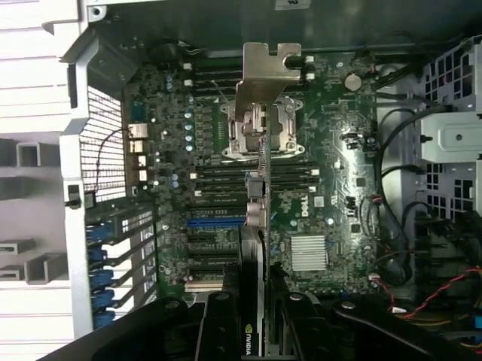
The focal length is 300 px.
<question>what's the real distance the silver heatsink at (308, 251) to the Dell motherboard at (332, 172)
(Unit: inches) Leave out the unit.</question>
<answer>4.1</answer>
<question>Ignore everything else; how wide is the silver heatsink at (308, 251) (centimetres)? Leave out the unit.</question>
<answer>4.3</answer>
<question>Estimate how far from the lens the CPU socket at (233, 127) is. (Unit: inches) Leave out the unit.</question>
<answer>14.6</answer>
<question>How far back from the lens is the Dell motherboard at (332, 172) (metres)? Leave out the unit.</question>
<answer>0.369</answer>
